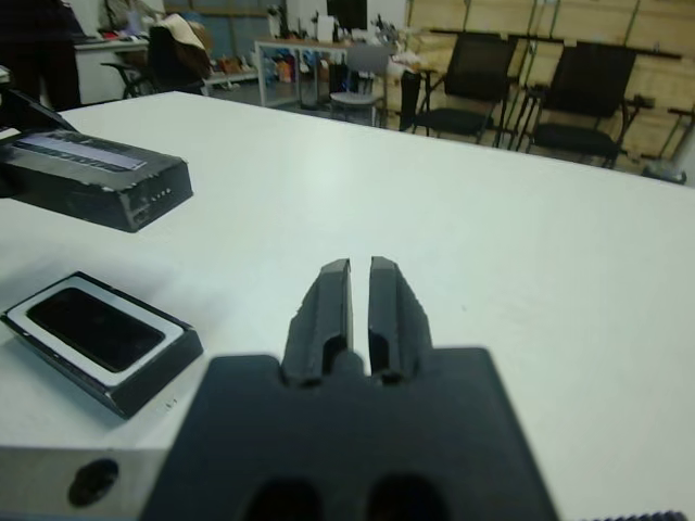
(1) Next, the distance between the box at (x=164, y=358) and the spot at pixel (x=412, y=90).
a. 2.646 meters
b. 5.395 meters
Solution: a
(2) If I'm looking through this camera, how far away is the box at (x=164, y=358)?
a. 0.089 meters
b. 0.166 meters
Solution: b
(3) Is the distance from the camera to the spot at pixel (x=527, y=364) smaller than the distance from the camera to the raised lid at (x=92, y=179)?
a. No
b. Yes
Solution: a
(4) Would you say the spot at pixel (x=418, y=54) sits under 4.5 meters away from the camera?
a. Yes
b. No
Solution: a
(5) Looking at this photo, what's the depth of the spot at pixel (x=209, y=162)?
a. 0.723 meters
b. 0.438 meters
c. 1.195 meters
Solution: b
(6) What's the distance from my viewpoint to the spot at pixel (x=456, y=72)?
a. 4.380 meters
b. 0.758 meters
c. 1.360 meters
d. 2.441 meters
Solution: d
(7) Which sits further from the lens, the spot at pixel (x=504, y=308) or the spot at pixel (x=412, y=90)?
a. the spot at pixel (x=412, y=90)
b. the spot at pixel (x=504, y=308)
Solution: a
